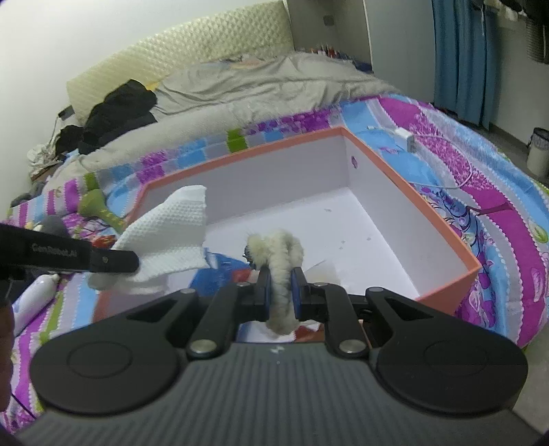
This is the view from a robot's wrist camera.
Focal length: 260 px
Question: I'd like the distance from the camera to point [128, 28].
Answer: Approximately 129.7cm

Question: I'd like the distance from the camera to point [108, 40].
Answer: Approximately 129.2cm

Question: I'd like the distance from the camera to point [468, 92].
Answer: Approximately 142.1cm

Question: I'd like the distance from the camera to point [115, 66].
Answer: Approximately 139.2cm

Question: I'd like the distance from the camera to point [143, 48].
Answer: Approximately 139.3cm

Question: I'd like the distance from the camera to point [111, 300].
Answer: Approximately 22.1cm

